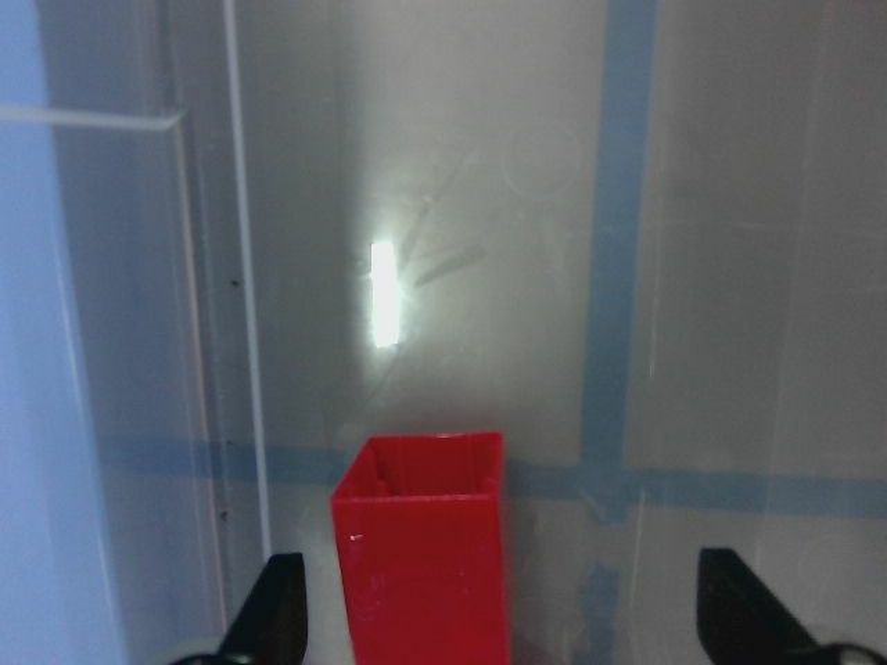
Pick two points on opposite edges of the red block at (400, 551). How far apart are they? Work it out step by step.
Physical span ≈ 3.0 cm
Edge pixels: (338, 553), (503, 548)
Span in pixels = √((503 - 338)² + (553 - 548)²) = 165 px
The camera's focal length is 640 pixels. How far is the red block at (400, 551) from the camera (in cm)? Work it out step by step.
Distance from the camera = focal length · physical span / span in pixels = 640 · 3.0 / 165 = 11.6 cm
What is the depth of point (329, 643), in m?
0.168
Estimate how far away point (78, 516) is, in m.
0.139
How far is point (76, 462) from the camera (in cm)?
13.4
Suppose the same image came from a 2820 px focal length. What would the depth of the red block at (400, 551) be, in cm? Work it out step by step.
Distance from the camera = focal length · physical span / span in pixels = 2820 · 3.0 / 165 = 51.3 cm
